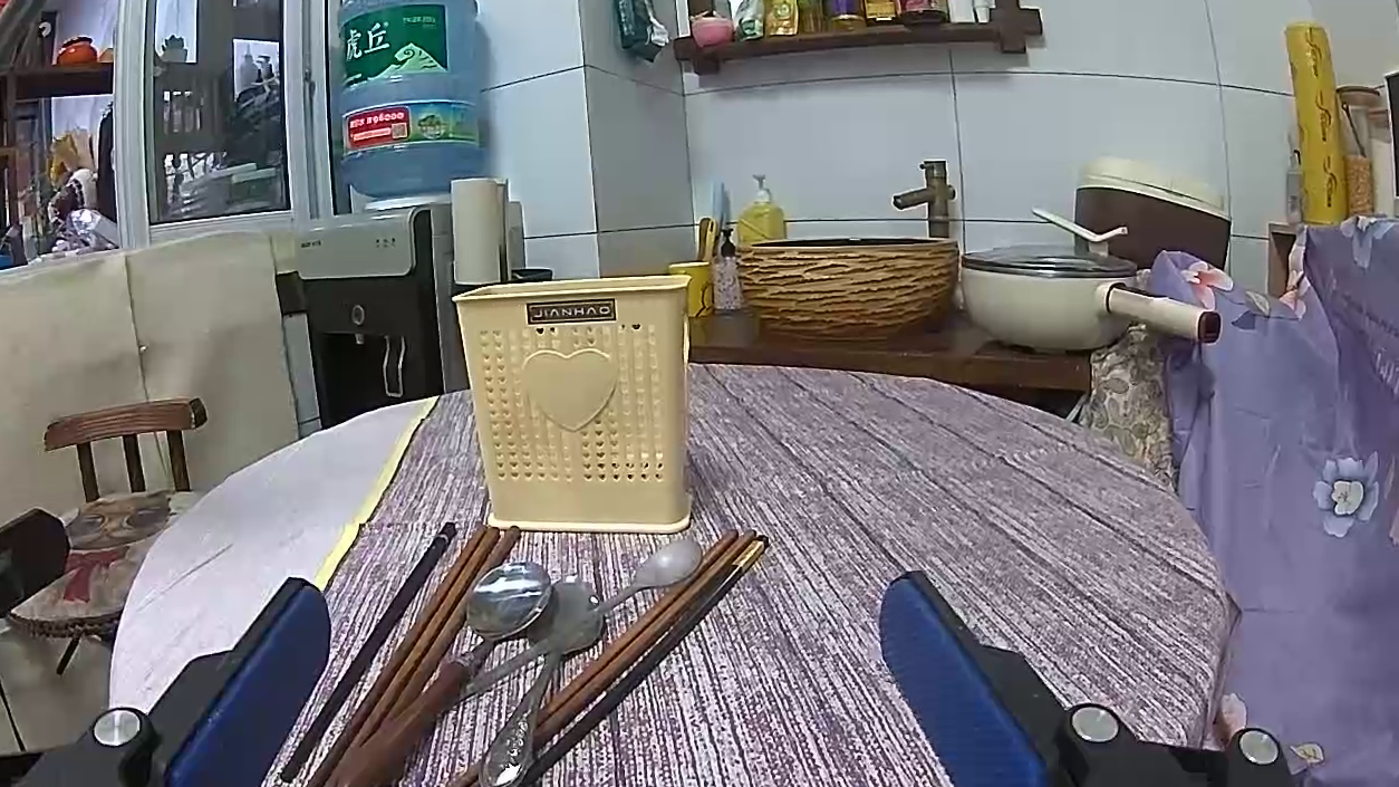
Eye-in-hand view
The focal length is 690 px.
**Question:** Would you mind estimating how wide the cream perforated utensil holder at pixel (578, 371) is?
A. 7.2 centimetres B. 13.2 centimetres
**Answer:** B

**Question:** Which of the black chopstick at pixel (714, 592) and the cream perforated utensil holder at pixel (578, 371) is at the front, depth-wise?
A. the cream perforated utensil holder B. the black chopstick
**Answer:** B

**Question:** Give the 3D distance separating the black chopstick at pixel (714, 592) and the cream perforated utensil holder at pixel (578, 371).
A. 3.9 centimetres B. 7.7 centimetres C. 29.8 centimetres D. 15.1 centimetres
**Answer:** D

